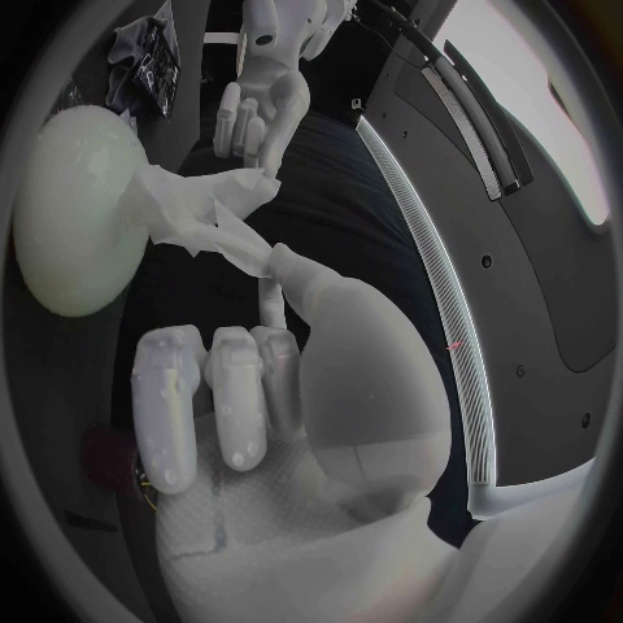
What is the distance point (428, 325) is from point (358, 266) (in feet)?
2.19

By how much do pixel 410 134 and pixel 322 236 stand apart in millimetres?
1565

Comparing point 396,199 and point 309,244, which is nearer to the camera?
point 309,244

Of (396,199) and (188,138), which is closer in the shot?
(188,138)

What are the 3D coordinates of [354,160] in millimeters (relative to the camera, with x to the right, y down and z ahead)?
(500, -1251, 1511)

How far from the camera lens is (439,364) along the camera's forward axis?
99.3cm

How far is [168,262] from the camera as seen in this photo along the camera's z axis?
0.54 meters

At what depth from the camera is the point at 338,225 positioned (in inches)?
39.89

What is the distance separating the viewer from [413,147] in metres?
1.27

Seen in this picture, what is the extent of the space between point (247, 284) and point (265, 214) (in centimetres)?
34.2

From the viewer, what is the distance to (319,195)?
1045mm

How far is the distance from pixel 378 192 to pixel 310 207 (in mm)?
916

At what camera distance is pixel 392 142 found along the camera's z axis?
59.15 inches

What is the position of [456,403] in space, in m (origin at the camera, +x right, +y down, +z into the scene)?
(1.065, 0.526, 0.903)

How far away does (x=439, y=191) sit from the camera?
111.1cm

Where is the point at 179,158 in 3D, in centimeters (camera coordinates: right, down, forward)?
(-38.5, -36.9, 36.6)

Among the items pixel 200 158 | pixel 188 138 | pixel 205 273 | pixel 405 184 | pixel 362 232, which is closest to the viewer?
pixel 188 138

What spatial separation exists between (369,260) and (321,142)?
1.12 metres

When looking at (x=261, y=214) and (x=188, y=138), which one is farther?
(x=261, y=214)

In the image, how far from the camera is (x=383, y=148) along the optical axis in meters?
1.63

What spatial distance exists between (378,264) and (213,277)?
95.0 cm

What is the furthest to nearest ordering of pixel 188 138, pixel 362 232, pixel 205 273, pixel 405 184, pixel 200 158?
pixel 405 184 > pixel 362 232 > pixel 200 158 > pixel 205 273 > pixel 188 138

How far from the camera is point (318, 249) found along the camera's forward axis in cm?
87.5
